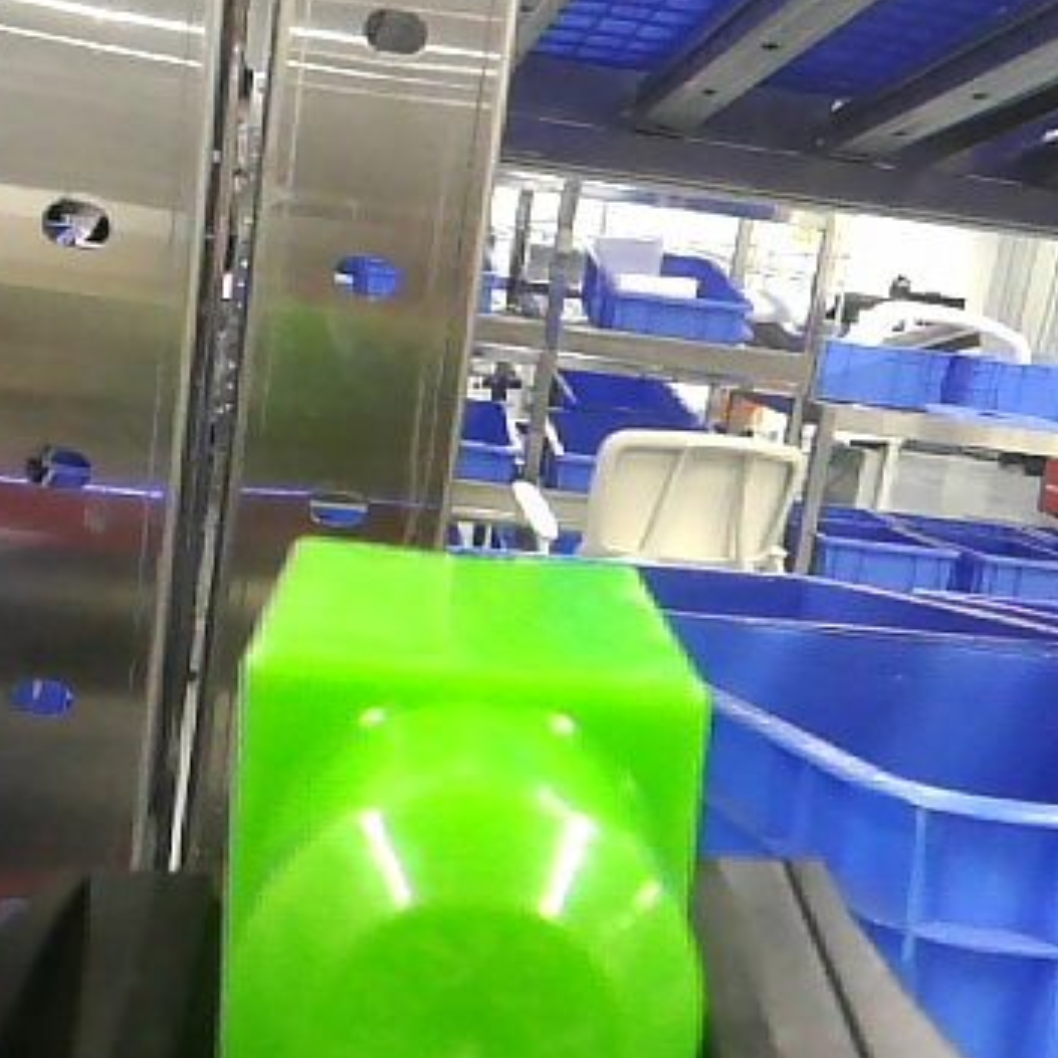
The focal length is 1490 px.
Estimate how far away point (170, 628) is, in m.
0.30
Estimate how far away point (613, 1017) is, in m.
0.08
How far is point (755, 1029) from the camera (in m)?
0.09
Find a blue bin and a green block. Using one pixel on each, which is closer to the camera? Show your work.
Blue bin: pixel (1047, 875), depth ~ 29.7 cm
Green block: pixel (462, 875), depth ~ 8.1 cm
Depths: 8.1 < 29.7
Closer: green block
